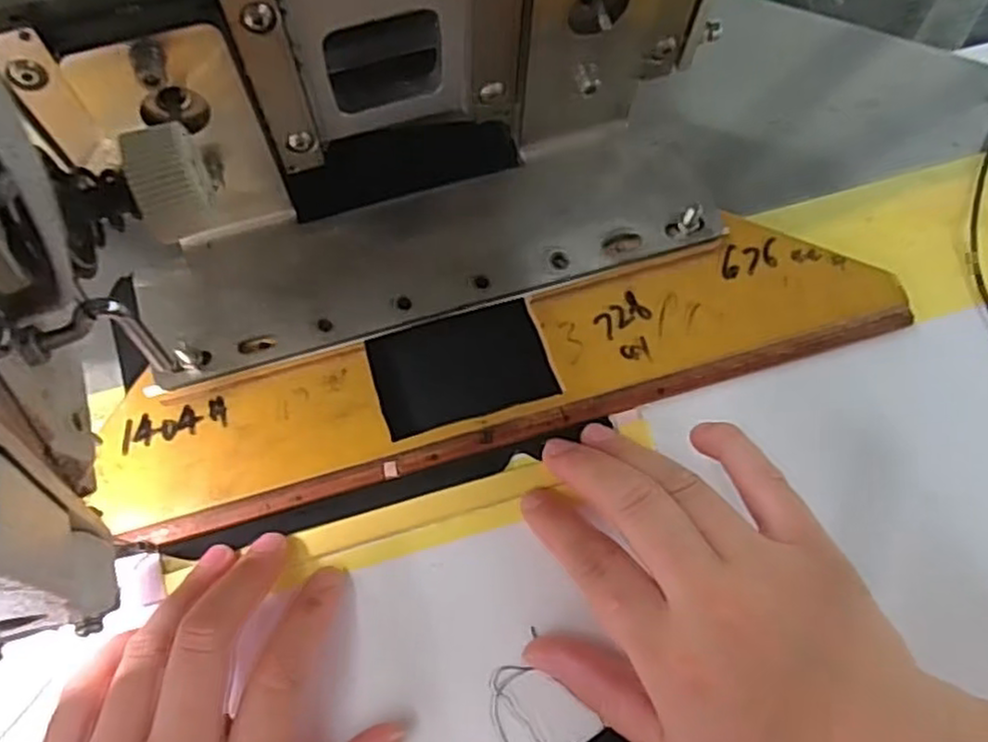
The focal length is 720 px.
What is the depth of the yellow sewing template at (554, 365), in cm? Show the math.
Opposite edges: (93, 504), (902, 287)
Real size ≈ 31.7 cm
Size in the image = √((902 - 93)² + (504 - 287)²) = 838 px
Distance from the camera = focal length × real size / size in the image = 720 × 31.7 / 838 = 27.2 cm
